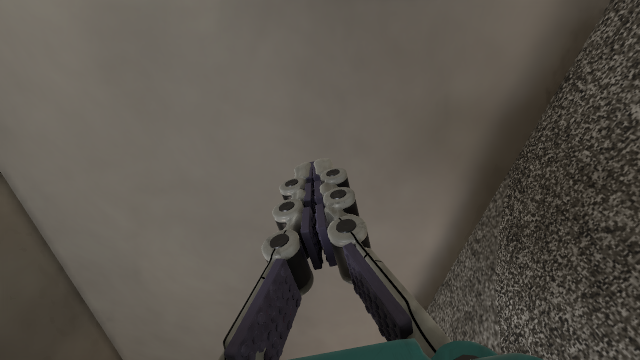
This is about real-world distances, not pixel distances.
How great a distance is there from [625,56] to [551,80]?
1.281ft

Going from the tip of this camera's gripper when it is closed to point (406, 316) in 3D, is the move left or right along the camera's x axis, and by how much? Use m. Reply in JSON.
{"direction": "right", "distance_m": 0.022}

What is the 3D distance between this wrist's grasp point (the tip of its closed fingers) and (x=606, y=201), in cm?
26.7

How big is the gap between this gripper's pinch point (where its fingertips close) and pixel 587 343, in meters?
0.280

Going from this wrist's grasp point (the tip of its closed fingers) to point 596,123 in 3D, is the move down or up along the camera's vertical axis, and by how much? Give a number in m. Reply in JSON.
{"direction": "up", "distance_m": 0.060}

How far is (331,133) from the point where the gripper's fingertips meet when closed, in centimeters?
53.0

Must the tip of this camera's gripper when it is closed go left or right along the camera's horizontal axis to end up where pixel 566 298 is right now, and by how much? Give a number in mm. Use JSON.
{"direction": "right", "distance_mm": 242}

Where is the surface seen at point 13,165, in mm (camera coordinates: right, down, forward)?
(-1155, -55, 915)

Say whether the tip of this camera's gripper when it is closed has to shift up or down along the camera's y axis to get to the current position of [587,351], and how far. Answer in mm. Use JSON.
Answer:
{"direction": "down", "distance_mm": 144}

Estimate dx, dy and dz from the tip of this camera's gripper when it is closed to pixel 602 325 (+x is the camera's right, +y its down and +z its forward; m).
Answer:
(0.238, 0.117, 0.054)

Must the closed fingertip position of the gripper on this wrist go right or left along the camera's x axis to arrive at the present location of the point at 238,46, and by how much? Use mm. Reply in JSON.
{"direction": "left", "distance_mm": 196}

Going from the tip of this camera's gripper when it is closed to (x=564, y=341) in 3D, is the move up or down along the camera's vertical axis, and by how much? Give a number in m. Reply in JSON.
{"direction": "down", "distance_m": 0.149}

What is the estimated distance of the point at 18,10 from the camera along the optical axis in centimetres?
62.5

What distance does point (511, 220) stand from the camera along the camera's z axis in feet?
1.071

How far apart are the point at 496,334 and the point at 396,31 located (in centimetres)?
56.6

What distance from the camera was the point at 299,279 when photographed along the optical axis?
94mm

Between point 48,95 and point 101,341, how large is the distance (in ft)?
5.293

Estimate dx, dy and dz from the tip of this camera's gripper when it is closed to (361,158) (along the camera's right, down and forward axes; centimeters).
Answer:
(11.9, -6.5, 53.6)

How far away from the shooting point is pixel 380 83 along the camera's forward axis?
1.907 feet

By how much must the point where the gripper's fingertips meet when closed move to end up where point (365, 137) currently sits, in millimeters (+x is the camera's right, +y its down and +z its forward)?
(124, -119, 504)
